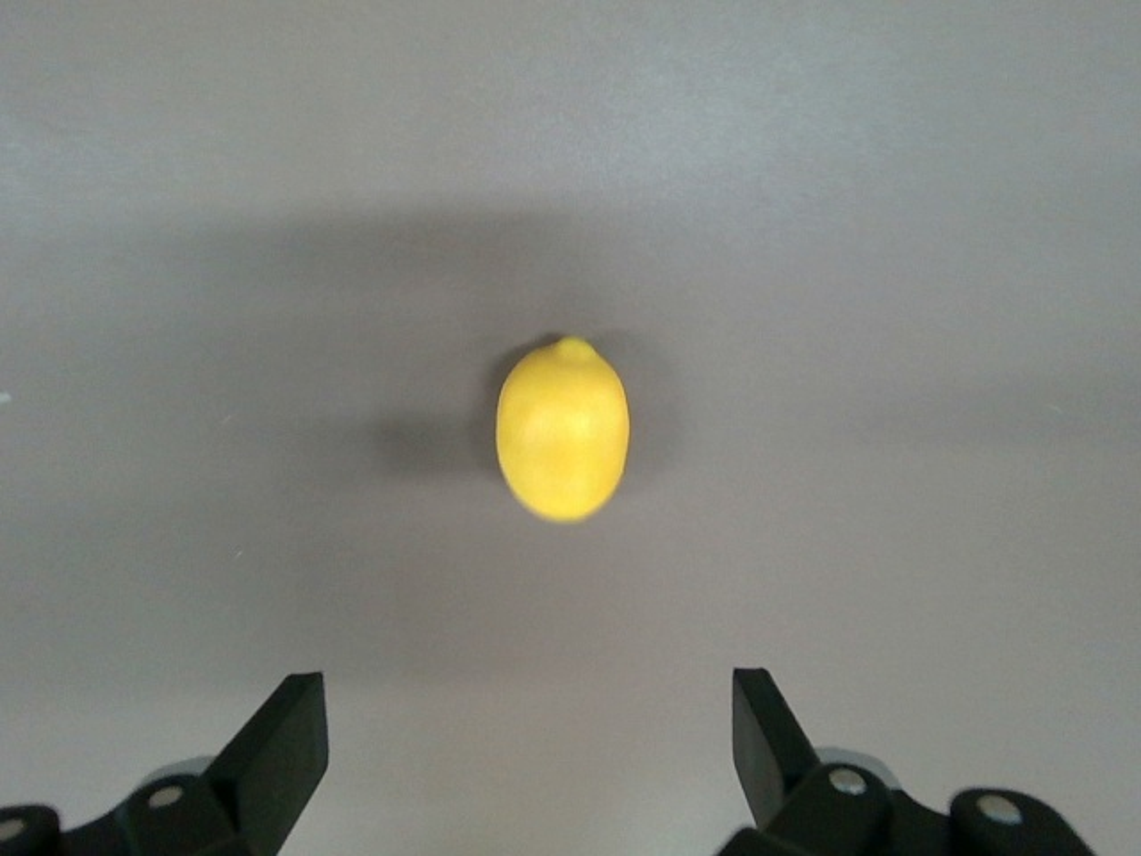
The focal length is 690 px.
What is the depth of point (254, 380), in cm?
35.9
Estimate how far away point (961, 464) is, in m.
0.37
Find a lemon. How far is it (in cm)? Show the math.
Pixel: (564, 414)
Endpoints: (562, 339), (562, 521)
Size in pixels = 521 − 339 = 182 px
Actual size ≈ 8.8 cm
Distance from the camera = focal length × actual size ÷ size in pixels = 690 × 8.8 ÷ 182 = 33.4 cm
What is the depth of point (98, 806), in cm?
45.4
